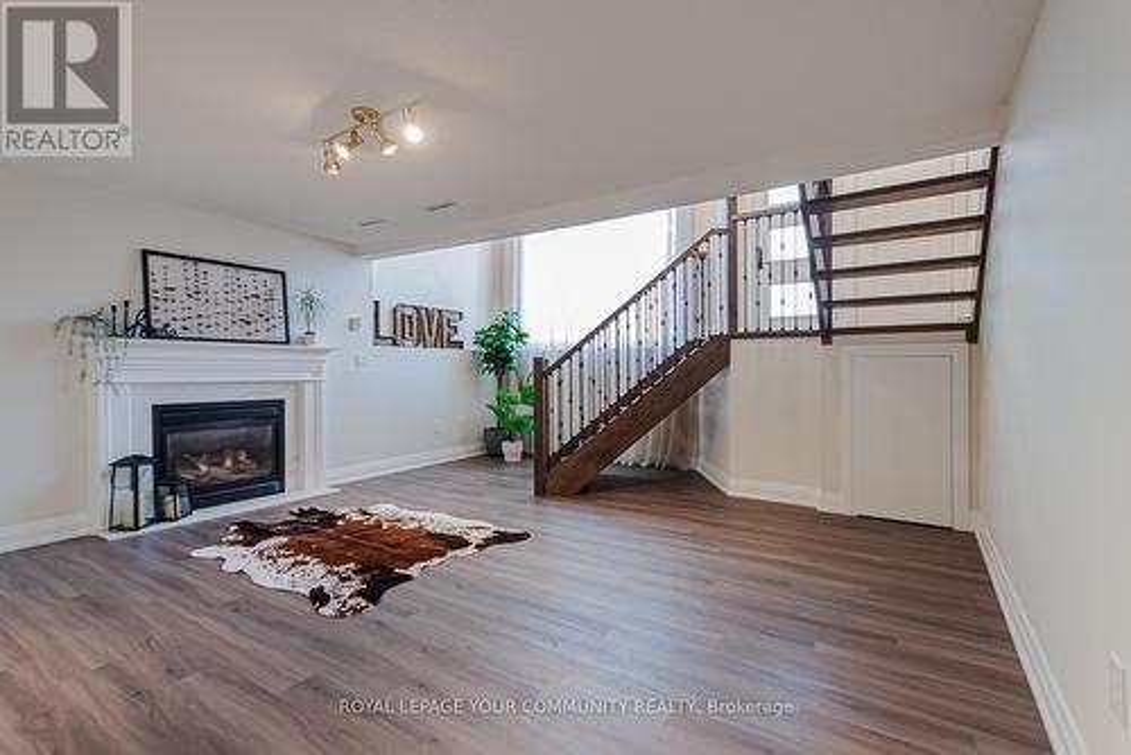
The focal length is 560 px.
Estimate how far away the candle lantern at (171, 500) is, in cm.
404.7
